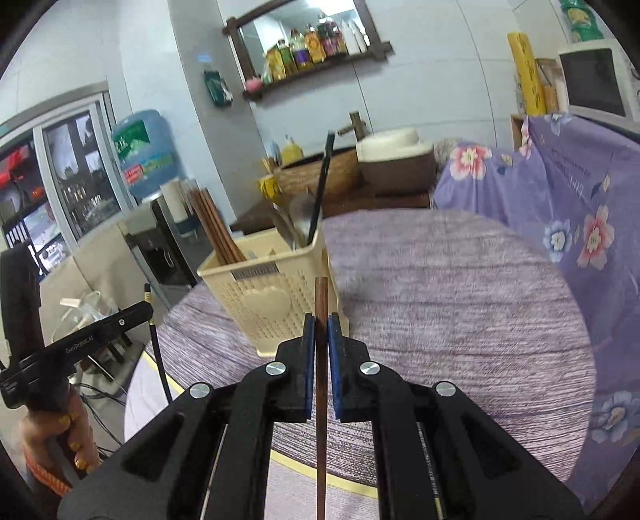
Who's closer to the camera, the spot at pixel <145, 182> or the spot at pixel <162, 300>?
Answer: the spot at pixel <145, 182>
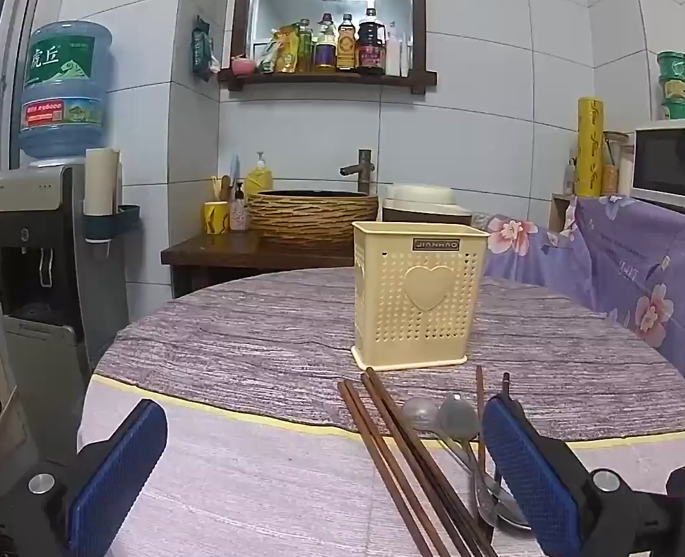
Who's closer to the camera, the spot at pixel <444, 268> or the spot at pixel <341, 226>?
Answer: the spot at pixel <444, 268>
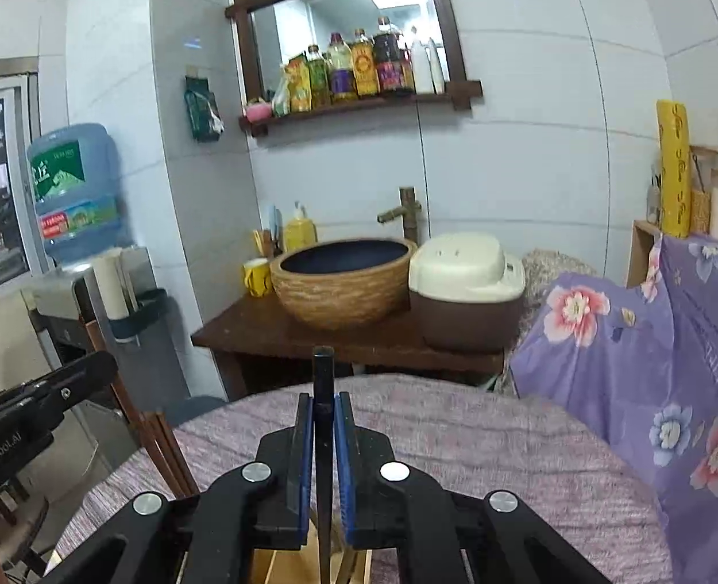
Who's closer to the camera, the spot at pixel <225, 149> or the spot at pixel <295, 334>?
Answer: the spot at pixel <295, 334>
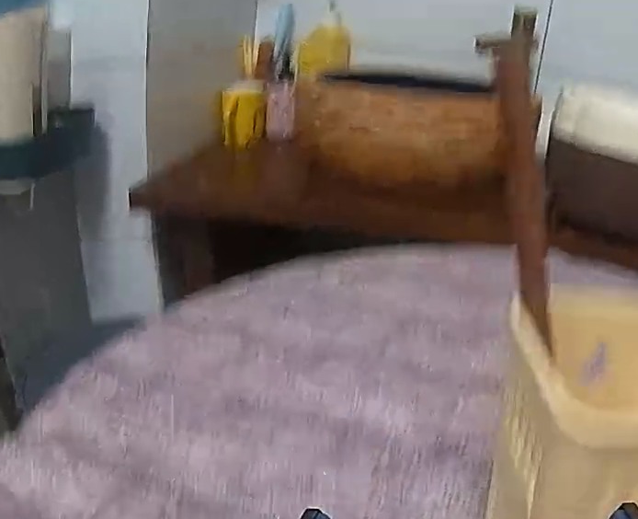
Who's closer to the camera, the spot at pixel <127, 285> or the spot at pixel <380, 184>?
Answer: the spot at pixel <380, 184>
